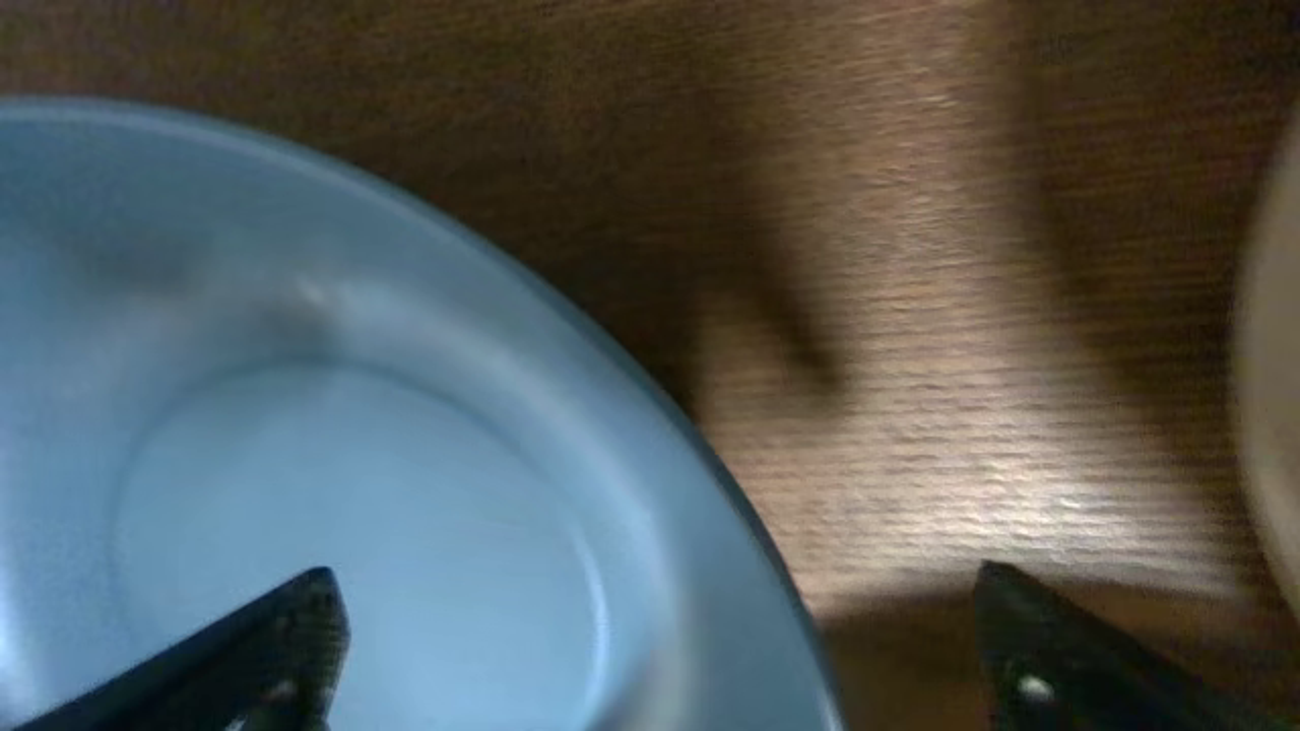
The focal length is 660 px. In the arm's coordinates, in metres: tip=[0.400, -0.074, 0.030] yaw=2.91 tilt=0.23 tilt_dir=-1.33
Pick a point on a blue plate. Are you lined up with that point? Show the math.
Blue plate: pixel (309, 392)
Going straight down, the gripper lands at: (660, 516)
Error right in the picture: about -0.074 m
Error up in the picture: about 0.018 m
Picture right, in the arm's axes = (cos(yaw), sin(yaw)) = (cos(2.91), sin(2.91)) = (-0.973, 0.230)
Picture up, in the arm's axes = (-sin(yaw), cos(yaw)) = (-0.230, -0.973)
Move = error right * picture right + error up * picture up = -0.074 * (-0.973, 0.230) + 0.018 * (-0.230, -0.973) = (0.068, -0.035) m
Goal = tip + move = (0.400, -0.074) + (0.068, -0.035) = (0.468, -0.109) m
Length of the move = sqrt(0.068^2 + (-0.035)^2) = 0.076 m
Lined up (within 0.02 m)? 0.076 >= 0.02, so no
